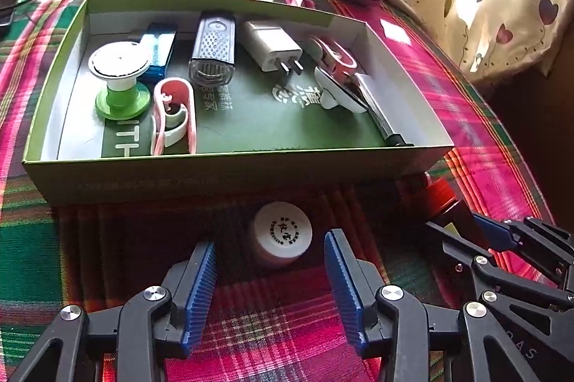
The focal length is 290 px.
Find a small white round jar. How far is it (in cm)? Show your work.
Pixel: (282, 233)
Edge pixels: (266, 204), (292, 262)
Size in pixels = sqrt((292 - 266)**2 + (262 - 204)**2) = 64 px
Physical size ~ 2.7 cm
Distance = focal length * physical size / size in pixels = 290 * 2.7 / 64 = 12.2 cm
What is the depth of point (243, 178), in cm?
13.1
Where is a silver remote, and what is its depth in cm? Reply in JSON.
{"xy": [211, 48], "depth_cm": 16.7}
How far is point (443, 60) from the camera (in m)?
0.376
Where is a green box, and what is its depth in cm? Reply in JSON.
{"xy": [223, 171], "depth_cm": 12.1}
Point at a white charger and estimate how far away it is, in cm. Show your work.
Pixel: (273, 44)
Edge pixels: (243, 44), (301, 49)
Size in pixels = sqrt((301 - 243)**2 + (49 - 44)**2) = 58 px
Physical size ~ 4.3 cm
Distance = focal length * physical size / size in pixels = 290 * 4.3 / 58 = 21.5 cm
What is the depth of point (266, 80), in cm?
20.1
